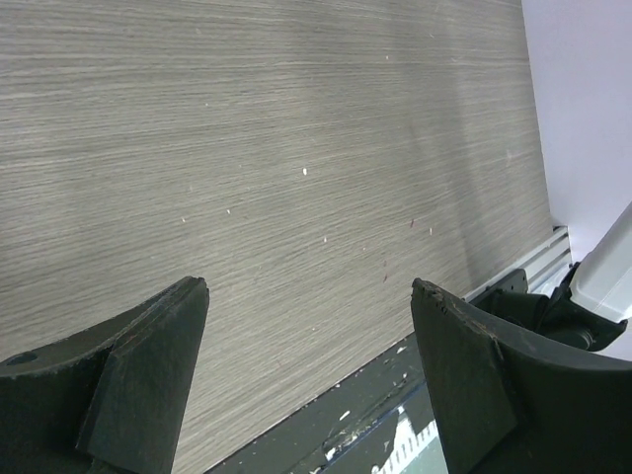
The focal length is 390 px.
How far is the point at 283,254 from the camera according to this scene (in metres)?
0.315

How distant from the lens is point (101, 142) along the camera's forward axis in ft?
0.766

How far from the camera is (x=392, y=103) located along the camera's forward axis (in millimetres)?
407

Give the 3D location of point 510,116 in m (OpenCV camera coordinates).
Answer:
(0.291, -0.186, 0.580)

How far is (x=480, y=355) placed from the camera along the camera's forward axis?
0.287ft

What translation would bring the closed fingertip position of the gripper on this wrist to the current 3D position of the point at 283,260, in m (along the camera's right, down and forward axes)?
(-0.023, -0.001, 0.166)

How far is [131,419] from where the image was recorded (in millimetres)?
87

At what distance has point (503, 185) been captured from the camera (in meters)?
0.558

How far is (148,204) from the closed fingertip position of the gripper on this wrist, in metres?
0.151

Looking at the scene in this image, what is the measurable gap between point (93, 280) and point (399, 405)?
311mm

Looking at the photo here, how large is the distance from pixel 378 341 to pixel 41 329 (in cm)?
27.7

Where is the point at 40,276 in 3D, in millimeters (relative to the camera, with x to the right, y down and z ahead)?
(-153, 21, 212)

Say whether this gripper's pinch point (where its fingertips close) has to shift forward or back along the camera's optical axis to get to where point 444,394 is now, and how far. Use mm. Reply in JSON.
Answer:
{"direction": "back", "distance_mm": 39}

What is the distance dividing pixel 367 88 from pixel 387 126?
1.72 inches

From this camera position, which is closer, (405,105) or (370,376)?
(370,376)

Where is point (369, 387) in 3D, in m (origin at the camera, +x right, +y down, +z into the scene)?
(0.051, 0.143, 0.372)

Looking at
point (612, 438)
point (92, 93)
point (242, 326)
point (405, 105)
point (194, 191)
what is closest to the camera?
point (612, 438)

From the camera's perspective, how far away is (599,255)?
37.0 centimetres

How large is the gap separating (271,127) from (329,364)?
208 millimetres

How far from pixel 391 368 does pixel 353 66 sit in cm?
30.1

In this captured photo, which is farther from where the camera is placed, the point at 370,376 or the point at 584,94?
the point at 584,94

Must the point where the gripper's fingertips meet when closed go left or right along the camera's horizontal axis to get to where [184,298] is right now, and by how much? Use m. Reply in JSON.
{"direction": "left", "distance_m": 0.038}

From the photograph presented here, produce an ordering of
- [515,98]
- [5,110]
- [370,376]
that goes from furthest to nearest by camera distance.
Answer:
[515,98] → [370,376] → [5,110]

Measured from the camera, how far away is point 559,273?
68.6 cm

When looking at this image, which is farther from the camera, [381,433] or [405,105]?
[405,105]

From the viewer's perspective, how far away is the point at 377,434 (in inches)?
14.71

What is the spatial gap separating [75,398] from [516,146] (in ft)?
2.143
